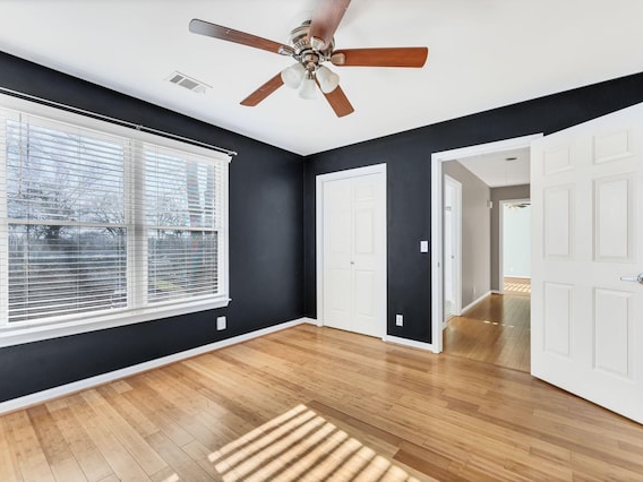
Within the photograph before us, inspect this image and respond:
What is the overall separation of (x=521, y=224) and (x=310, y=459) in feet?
31.4

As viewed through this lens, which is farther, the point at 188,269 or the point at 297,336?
the point at 297,336

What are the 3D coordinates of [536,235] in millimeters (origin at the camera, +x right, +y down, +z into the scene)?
(1930, -46, 2665)

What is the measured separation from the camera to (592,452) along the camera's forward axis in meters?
1.72

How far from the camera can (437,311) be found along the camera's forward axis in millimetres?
3306

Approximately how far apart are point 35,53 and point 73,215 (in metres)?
1.17

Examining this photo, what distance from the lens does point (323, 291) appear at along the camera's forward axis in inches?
173

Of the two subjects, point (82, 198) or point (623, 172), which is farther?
point (82, 198)

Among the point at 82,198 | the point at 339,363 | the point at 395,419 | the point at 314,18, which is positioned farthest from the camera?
the point at 339,363

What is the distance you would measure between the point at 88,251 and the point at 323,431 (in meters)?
2.33

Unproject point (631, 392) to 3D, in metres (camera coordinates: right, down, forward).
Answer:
(2.11, 1.03, 2.01)

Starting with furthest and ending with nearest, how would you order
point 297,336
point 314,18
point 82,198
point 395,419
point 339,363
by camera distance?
point 297,336
point 339,363
point 82,198
point 395,419
point 314,18

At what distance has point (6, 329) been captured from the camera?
2099 millimetres

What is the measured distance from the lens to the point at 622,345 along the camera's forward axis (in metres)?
2.08

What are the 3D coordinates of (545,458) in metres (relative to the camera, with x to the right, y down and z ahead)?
(1.26, 1.23, 1.67)

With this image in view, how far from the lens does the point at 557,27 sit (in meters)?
1.82

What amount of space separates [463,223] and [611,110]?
282cm

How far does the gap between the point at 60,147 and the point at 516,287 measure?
349 inches

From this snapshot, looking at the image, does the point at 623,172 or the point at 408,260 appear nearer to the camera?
the point at 623,172

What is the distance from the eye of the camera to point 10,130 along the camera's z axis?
7.05 ft

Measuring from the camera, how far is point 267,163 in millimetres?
4034

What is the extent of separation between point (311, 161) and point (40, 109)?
3.04m

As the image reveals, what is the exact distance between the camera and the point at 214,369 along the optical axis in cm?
289
